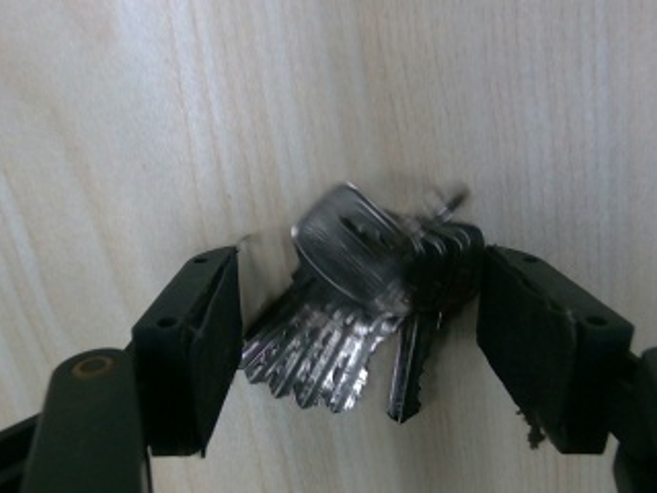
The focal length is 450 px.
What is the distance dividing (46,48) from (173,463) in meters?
0.106

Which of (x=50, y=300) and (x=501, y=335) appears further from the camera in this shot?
(x=50, y=300)

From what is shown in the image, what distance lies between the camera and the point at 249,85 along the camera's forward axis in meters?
0.099

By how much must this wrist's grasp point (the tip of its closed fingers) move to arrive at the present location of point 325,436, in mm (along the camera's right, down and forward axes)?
(-10, 43, 5)

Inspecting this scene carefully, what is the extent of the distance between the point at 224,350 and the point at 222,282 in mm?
12

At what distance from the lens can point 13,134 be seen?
10.0cm

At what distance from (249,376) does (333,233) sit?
43 mm

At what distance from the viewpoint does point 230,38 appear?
9.7 centimetres

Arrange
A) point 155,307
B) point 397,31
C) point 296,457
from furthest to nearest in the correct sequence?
1. point 296,457
2. point 397,31
3. point 155,307

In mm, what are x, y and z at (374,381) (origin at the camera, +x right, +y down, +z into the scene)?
(12, 35, 115)

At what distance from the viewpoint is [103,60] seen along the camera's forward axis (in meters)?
0.097

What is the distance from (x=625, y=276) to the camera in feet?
0.365

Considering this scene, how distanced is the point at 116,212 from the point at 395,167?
6.6 centimetres

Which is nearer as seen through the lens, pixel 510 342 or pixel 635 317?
pixel 510 342

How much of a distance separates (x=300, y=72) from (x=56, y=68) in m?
0.054

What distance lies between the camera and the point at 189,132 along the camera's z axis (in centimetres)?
10.1

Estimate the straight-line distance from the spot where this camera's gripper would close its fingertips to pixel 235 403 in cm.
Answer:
4.7

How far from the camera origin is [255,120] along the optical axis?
100 millimetres

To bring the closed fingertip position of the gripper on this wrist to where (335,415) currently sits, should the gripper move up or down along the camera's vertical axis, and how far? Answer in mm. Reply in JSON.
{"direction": "down", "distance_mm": 37}

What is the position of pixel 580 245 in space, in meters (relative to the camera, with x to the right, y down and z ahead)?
(0.062, 0.000, 0.109)

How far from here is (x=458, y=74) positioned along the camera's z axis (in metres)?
0.100

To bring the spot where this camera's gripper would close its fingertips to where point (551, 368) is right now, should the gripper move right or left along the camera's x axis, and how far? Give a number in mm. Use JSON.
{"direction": "right", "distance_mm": 27}

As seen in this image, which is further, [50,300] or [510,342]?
[50,300]

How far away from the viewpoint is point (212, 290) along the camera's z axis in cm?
7.6

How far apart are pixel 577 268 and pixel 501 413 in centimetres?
4.3

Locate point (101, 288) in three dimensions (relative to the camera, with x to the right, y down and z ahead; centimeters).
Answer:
(-5.5, 1.0, 10.8)

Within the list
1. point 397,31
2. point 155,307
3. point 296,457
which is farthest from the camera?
point 296,457
